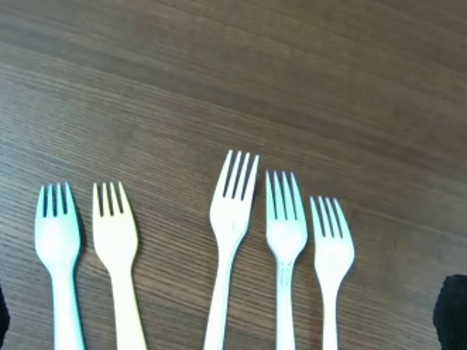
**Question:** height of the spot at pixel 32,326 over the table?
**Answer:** About 0.0 inches

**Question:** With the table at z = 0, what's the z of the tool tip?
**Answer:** About 8.0 inches

